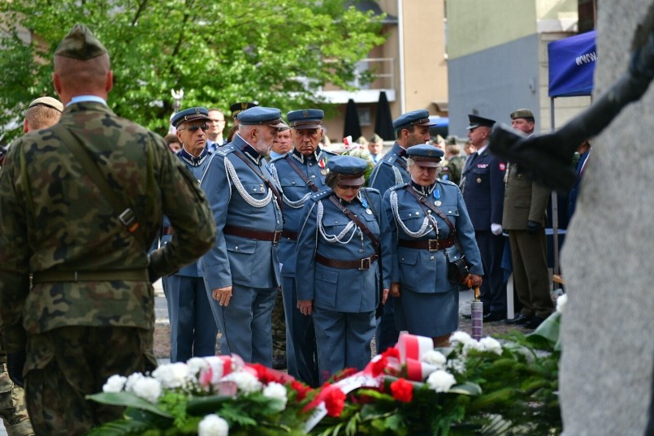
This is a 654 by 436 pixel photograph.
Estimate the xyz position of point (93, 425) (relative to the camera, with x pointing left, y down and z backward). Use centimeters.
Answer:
(88, 78, -415)

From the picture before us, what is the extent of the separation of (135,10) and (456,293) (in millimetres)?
15606

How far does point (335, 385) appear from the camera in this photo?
4.38 metres

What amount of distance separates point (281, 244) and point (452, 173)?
24.5 ft

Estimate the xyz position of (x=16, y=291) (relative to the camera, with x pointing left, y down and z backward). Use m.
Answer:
(1.15, 0.27, -4.12)

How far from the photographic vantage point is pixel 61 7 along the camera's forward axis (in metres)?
21.1

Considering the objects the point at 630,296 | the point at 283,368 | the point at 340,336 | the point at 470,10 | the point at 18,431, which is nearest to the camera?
the point at 630,296

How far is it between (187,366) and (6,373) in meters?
2.62

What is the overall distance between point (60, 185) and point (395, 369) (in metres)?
1.48

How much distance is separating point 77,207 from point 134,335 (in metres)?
0.55

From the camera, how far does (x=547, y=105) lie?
2080cm

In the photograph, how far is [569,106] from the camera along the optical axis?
20384 mm

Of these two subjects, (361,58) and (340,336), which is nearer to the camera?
(340,336)

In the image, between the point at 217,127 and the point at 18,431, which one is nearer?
the point at 18,431

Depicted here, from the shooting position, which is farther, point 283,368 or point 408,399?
point 283,368

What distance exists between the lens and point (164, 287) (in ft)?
30.0

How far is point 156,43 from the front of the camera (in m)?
21.5

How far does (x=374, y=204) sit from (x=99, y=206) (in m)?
3.76

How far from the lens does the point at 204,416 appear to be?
389 cm

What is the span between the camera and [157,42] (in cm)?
2175

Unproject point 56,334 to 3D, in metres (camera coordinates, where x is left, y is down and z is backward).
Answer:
(0.99, 0.43, -4.06)

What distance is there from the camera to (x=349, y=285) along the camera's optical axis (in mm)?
7288

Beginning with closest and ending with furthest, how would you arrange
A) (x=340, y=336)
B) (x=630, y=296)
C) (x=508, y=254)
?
(x=630, y=296)
(x=340, y=336)
(x=508, y=254)
